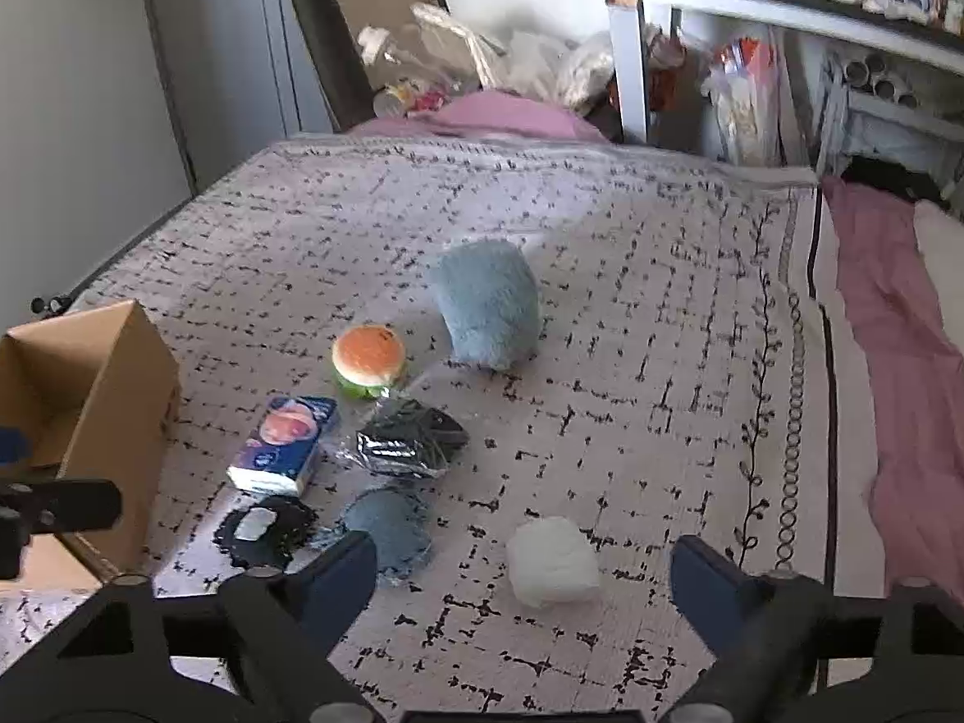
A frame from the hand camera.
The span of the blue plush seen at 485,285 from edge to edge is 6.6 centimeters.
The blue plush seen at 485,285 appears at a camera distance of 40.0 centimeters.
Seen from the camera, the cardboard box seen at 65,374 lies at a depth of 41.1 centimeters.
